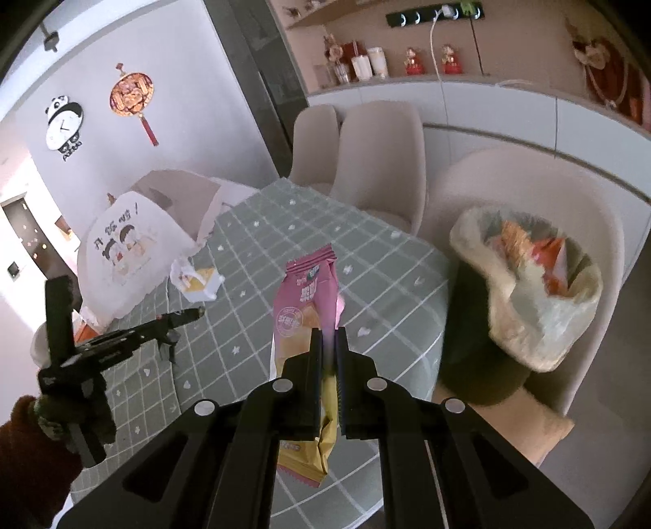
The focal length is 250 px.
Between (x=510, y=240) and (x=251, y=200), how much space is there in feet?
2.08

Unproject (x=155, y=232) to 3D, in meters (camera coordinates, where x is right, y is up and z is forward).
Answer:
(-0.440, 0.106, 0.534)

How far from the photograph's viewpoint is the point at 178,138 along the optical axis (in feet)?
4.99

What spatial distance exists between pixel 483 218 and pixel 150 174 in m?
0.92

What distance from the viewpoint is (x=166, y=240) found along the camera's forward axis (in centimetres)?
54.6

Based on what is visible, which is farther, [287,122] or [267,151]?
[267,151]

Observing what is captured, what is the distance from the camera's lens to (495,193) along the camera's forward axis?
313 millimetres

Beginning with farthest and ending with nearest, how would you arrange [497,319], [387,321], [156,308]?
1. [156,308]
2. [387,321]
3. [497,319]

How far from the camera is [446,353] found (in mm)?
348

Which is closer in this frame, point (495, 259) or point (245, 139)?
point (495, 259)

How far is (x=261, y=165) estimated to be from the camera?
2.07 m

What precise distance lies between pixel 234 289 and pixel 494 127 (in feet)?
2.95

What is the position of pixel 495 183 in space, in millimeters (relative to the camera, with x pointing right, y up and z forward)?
(264, 139, 308)

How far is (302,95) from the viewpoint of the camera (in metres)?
1.21

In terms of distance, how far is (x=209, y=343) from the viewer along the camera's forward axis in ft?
1.13

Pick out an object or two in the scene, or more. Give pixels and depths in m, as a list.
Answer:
- pale bag (525,285): 0.233 m
- pink-and-yellow snack packet (306,296): 0.143 m
- wrapper (296,323): 0.138 m

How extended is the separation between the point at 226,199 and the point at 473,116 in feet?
2.95

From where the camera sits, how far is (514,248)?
0.25 metres
